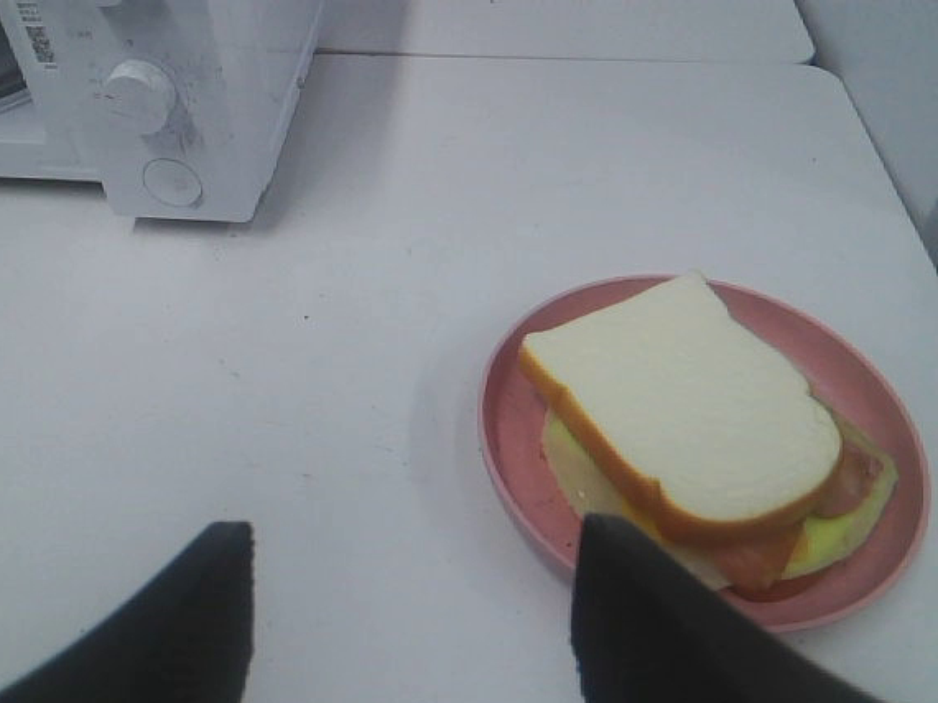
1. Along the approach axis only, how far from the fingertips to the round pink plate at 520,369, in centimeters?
The round pink plate at 520,369 lies ahead of the gripper tips, along the gripper axis, by 28.1 centimeters.
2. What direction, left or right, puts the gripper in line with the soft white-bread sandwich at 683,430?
To grasp the soft white-bread sandwich at 683,430, the jaws have to slide right.
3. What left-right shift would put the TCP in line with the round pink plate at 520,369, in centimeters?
The left/right displacement of the round pink plate at 520,369 relative to the tool tip is 6.1 centimeters to the right.
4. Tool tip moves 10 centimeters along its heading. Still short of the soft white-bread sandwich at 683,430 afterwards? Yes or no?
Yes.
